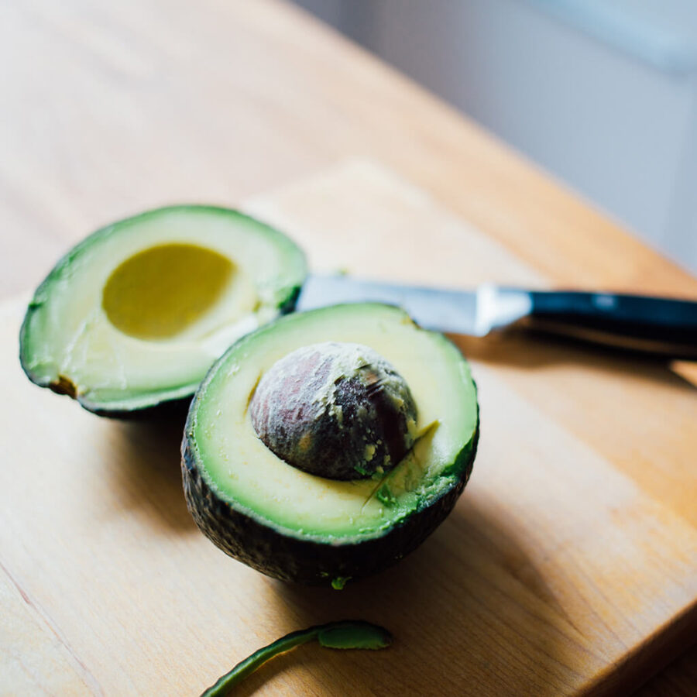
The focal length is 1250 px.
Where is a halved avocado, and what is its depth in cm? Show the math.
Pixel: (328, 503)
Opposite edges: (196, 522), (468, 366)
Size in the image = √((468 - 196)² + (522 - 366)²) = 314 px
Physical size ≈ 7.5 cm
Depth = focal length · physical size / size in the image = 1250 · 7.5 / 314 = 29.9 cm
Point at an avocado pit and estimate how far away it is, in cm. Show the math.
Pixel: (334, 411)
Opposite edges: (252, 396), (415, 428)
Size in the image = √((415 - 252)² + (428 - 396)²) = 166 px
Physical size ≈ 4.0 cm
Depth = focal length · physical size / size in the image = 1250 · 4.0 / 166 = 30.1 cm
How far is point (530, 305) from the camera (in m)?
0.402
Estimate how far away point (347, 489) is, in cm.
29.8
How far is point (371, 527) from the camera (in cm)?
29.0
